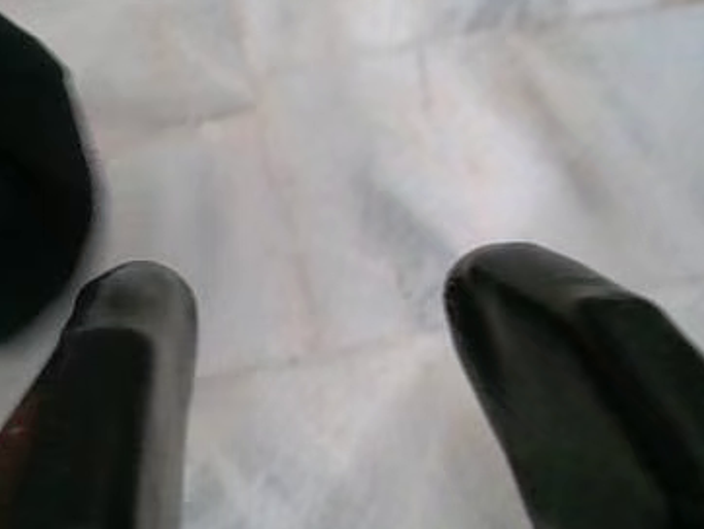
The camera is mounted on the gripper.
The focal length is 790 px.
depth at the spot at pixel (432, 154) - 86 centimetres
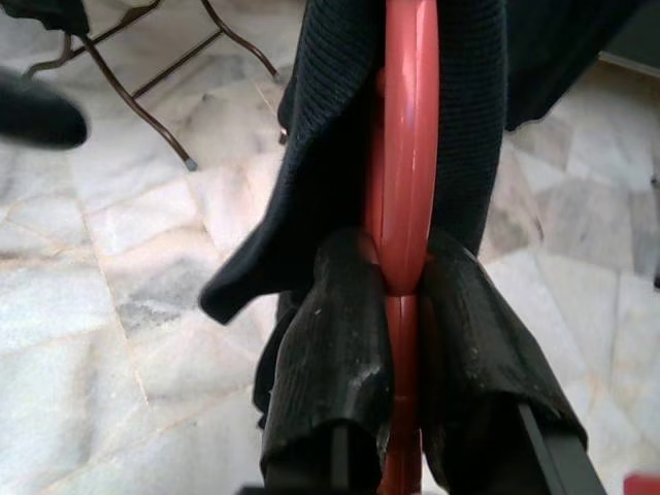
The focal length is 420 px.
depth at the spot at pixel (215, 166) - 118 centimetres
